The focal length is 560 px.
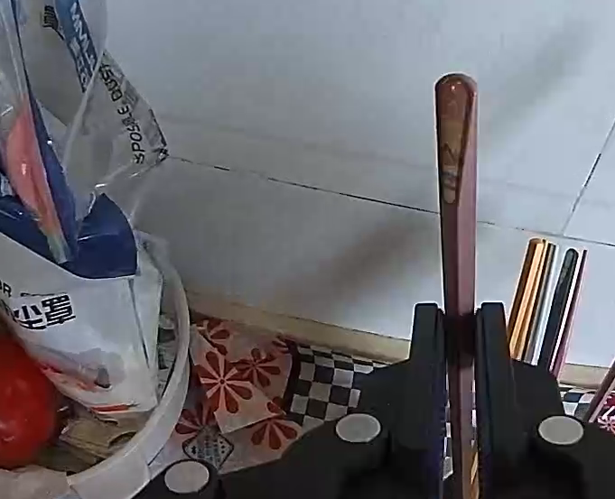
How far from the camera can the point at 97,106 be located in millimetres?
225

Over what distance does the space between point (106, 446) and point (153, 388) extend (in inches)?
2.35

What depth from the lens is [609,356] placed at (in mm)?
358

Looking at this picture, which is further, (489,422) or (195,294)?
(195,294)

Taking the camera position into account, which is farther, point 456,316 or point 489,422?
point 456,316

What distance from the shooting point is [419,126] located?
26.1 cm

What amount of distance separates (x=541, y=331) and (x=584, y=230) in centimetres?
6.7

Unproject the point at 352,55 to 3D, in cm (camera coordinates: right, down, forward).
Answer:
(1.8, -8.8, 24.2)

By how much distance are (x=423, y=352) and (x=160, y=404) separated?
0.774 ft

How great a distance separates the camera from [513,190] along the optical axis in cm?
27.4

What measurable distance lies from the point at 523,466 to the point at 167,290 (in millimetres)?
304

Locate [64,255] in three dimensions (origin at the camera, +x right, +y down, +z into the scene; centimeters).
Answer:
(-8.0, 0.4, 16.8)

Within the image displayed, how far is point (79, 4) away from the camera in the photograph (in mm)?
215

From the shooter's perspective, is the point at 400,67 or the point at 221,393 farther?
the point at 221,393

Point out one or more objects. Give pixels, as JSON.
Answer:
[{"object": "pink chopstick", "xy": [456, 179]}]

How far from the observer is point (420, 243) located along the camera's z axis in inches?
12.56

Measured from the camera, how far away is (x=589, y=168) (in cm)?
25.1

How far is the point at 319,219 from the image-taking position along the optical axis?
0.325 metres
